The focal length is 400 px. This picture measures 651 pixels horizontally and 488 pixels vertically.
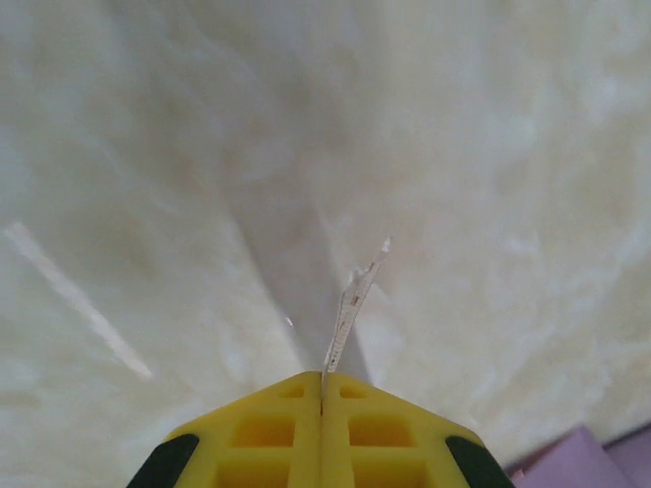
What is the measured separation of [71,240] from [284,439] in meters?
0.084

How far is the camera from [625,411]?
0.880ft

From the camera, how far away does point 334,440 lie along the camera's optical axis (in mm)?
63

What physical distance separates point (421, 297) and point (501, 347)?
0.064m

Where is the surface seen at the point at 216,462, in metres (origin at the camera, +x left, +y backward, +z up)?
(0.015, -0.058, -0.031)

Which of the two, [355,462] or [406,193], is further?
[406,193]

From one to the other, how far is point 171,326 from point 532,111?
14.0 centimetres

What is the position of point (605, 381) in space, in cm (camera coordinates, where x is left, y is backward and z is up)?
(-17.4, -23.9, -8.1)

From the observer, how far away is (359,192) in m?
0.129

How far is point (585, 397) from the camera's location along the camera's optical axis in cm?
24.3

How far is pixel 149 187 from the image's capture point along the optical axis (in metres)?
0.110

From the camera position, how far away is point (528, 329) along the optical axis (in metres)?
0.191

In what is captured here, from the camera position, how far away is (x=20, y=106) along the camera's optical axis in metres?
0.093

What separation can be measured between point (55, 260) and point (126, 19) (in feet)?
0.226

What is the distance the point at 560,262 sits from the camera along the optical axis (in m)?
0.171

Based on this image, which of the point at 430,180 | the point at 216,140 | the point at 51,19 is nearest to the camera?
the point at 51,19

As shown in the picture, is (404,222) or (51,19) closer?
(51,19)
